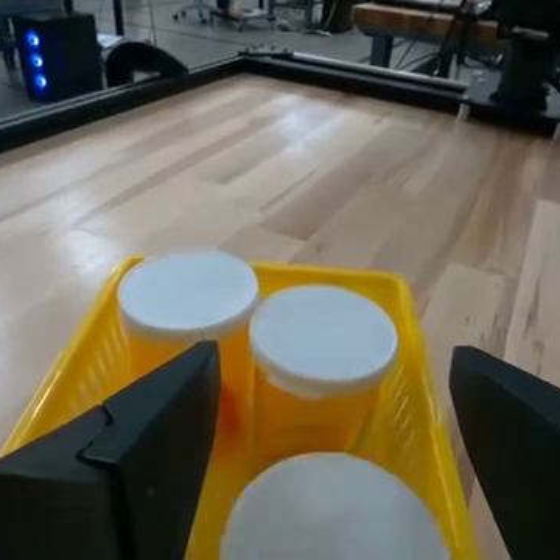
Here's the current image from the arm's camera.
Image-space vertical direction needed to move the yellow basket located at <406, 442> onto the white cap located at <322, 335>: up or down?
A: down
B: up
B: up
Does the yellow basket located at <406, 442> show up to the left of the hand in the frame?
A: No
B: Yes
A: No
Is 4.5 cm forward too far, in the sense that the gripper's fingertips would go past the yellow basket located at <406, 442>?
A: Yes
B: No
A: Yes
